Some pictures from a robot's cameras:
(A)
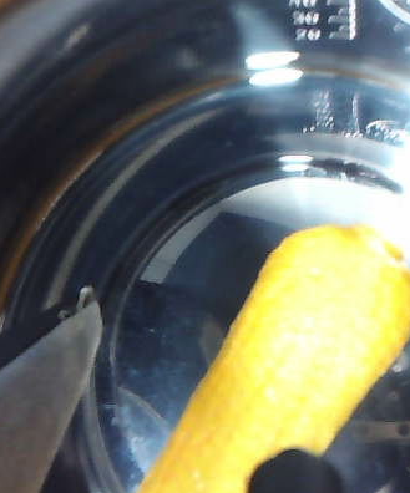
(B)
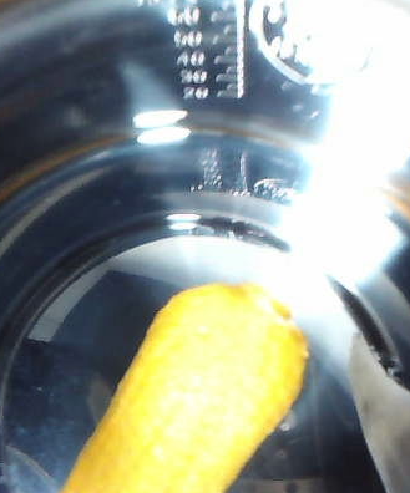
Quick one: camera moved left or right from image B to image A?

left

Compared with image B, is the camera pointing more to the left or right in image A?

left

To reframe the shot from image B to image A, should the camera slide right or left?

left

